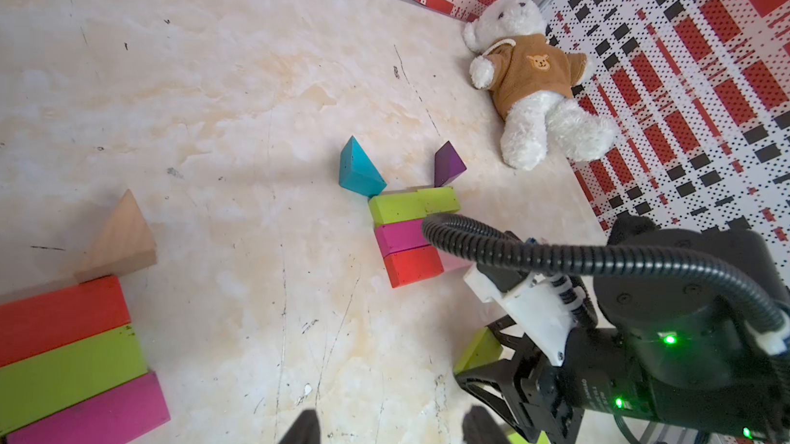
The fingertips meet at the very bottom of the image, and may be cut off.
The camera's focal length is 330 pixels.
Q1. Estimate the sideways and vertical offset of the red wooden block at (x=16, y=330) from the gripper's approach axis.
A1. Left 194mm, down 26mm

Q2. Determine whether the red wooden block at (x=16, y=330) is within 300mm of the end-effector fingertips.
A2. Yes

